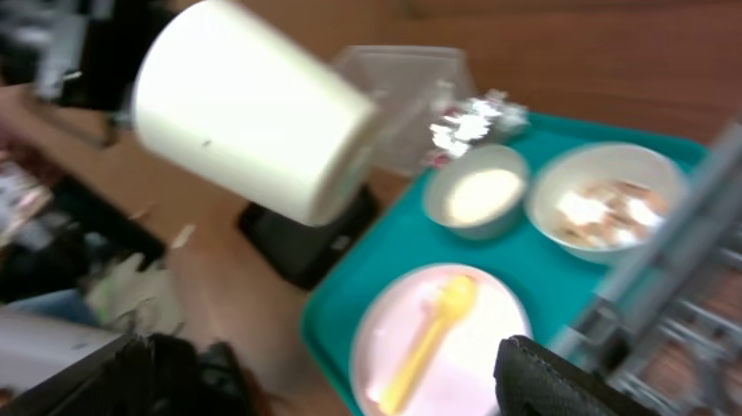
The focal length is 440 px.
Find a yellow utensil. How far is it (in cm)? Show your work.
Position in the image: (458, 295)
Edges: (382, 409), (471, 278)
Apparent size = sqrt((471 - 382)**2 + (409 - 278)**2) = 158 px
True size ~ 16.1 cm
Depth = focal length * true size / apparent size = 440 * 16.1 / 158 = 44.8 cm
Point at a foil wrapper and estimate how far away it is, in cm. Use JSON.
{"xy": [485, 119], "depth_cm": 53.7}
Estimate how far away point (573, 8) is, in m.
0.677
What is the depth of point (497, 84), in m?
0.668
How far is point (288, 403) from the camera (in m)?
0.512
